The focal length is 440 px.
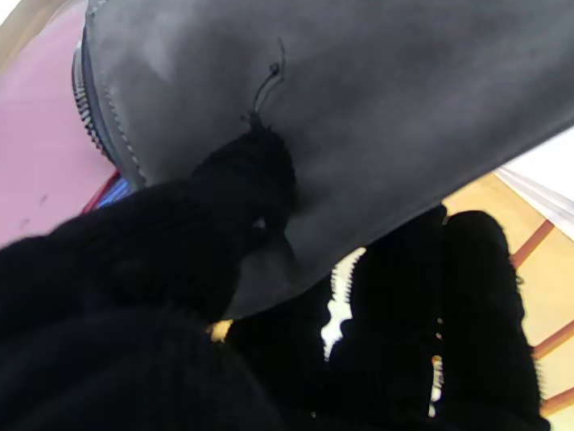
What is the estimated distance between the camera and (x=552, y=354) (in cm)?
48.0

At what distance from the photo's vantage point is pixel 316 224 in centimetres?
11.5

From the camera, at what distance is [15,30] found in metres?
0.99

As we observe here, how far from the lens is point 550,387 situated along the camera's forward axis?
469 mm
